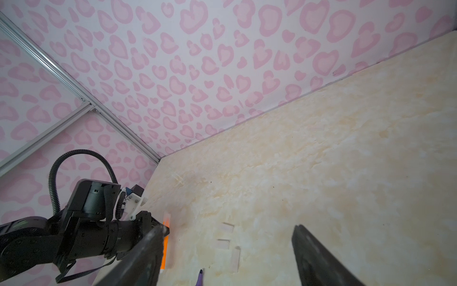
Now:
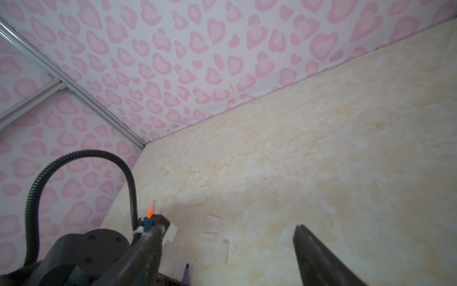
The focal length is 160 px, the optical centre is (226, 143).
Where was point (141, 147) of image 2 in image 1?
[157, 161]
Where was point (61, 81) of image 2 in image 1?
[90, 104]
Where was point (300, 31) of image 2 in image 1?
[302, 51]
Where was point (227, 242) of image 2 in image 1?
[239, 248]
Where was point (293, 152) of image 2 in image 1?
[300, 162]
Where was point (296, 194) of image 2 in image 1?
[304, 201]
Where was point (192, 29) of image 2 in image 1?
[204, 54]
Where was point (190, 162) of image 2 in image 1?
[203, 174]
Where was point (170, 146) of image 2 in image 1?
[183, 159]
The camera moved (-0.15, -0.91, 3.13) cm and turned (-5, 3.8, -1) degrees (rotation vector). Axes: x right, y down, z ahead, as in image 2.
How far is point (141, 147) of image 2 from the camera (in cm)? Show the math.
Match in image 1: (157, 161)
Lens distortion: small
With the camera's turn undone = (157, 161) rotated by (5, -3.8, 1) degrees = (144, 146)
Parallax in x = 144 - 141 = 3 px, too small to triangulate
Estimated depth ≈ 87.7 cm
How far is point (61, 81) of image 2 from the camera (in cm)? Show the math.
Match in image 1: (90, 104)
Lens distortion: small
With the camera's turn undone = (90, 104) rotated by (5, -3.8, 1) degrees = (67, 83)
Parallax in x = 67 - 61 = 6 px, too small to triangulate
Estimated depth ≈ 62.9 cm
